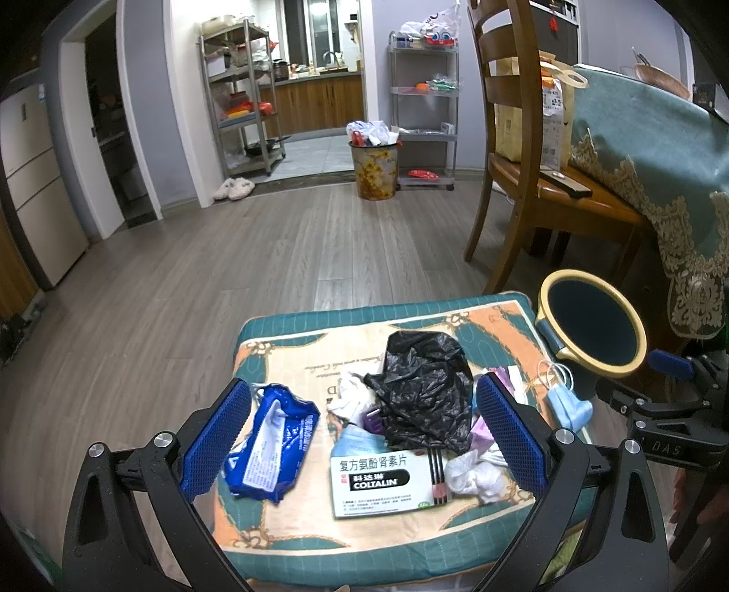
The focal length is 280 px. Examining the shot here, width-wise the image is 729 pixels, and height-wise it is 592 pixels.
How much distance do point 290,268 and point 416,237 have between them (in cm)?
50.3

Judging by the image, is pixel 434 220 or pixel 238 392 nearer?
pixel 238 392

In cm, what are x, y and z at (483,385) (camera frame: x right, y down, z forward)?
(4.8, 3.4, 10.3)

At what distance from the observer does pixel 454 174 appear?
1.420m

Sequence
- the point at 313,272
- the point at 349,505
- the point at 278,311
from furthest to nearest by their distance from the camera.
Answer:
the point at 313,272, the point at 278,311, the point at 349,505

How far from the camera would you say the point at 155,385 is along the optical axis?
626mm

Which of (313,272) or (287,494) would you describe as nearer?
(287,494)

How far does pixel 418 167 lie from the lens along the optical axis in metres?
1.462

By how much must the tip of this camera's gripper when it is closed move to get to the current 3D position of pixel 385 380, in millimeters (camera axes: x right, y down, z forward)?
(22, 49, 158)

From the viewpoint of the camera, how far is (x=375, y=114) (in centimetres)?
128.0

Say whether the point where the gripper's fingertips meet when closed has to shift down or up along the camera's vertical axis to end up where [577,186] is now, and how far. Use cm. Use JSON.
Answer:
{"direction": "up", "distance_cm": 27.0}

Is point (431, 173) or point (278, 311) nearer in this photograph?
point (278, 311)

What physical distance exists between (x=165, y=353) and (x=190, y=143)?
1343 mm

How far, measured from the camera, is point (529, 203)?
1.518 feet

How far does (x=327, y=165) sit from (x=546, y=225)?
1.799m

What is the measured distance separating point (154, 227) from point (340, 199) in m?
1.310

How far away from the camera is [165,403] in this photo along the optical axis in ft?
1.920

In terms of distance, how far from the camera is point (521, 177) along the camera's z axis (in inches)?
17.94

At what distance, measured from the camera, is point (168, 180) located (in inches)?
55.38

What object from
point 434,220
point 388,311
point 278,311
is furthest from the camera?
point 434,220

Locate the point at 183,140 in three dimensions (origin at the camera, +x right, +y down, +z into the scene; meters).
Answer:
(-1.114, -0.985, 1.238)

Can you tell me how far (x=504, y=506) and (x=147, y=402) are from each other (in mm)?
859

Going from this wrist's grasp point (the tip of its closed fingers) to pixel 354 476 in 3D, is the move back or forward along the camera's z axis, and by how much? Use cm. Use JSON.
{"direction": "forward", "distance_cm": 12.5}

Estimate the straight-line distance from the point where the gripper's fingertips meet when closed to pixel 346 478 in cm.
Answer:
19.9

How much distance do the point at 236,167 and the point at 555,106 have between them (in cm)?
208.8

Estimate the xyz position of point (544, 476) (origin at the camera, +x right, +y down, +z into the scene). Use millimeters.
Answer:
(50, 50, 55)

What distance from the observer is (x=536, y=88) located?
11.88 inches
